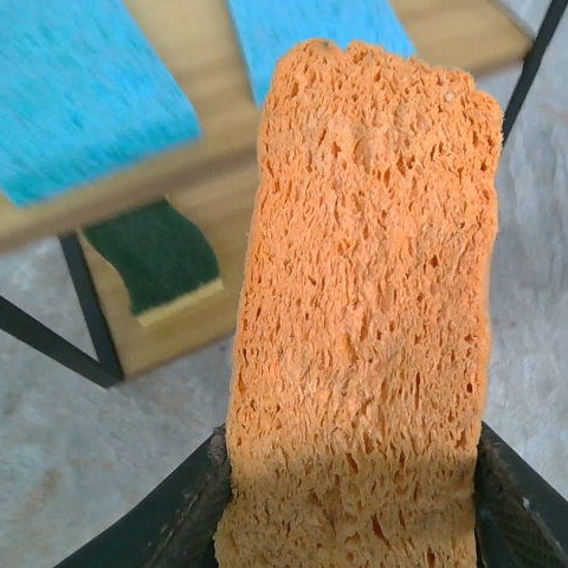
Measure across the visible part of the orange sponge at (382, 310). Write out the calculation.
Actual size ≈ 4.4 cm
Endpoints: (241, 301), (487, 317)
Apparent size = √((487 − 241)² + (317 − 301)²) = 247 px
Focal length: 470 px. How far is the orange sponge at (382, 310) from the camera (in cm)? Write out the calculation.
Depth = focal length × actual size / apparent size = 470 × 4.4 / 247 = 8.4 cm
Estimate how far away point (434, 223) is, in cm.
8.2
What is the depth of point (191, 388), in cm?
32.4
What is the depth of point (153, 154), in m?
0.188
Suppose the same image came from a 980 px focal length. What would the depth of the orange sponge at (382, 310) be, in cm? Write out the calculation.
Depth = focal length × actual size / apparent size = 980 × 4.4 / 247 = 17.5 cm
